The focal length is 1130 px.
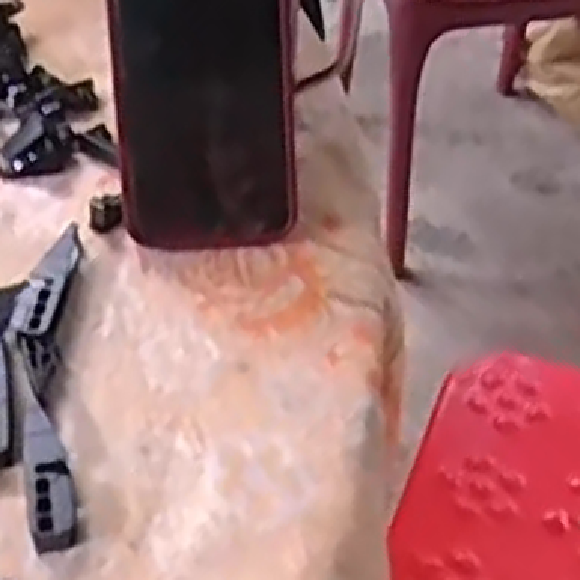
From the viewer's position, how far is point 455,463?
31.14 inches

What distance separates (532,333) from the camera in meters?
1.447

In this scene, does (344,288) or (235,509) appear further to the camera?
(344,288)

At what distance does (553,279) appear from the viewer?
4.841 ft

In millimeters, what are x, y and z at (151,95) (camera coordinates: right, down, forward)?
(-59, -82, 483)

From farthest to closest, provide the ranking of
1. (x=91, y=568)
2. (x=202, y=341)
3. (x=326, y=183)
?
1. (x=326, y=183)
2. (x=202, y=341)
3. (x=91, y=568)

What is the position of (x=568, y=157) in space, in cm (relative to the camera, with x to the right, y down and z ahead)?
(38.3, -18.2, 158.4)

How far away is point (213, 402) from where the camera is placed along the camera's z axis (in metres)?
0.447

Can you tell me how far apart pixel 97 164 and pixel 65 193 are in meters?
0.022

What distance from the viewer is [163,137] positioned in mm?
489

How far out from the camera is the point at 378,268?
49.5 centimetres

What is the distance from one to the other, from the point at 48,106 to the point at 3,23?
0.069 meters

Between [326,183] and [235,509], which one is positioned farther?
[326,183]

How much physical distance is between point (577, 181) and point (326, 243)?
112.9 cm

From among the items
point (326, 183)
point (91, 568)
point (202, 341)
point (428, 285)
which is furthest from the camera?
point (428, 285)

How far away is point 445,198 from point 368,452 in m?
1.117

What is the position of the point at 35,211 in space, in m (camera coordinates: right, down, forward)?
(-0.116, -0.036, 0.517)

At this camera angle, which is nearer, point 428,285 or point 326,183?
point 326,183

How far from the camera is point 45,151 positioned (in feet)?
1.735

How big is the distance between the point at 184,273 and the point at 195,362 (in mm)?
50

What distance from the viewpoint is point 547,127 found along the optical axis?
5.296 feet

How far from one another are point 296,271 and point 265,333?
3.6cm

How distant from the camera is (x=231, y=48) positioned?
48.0 centimetres
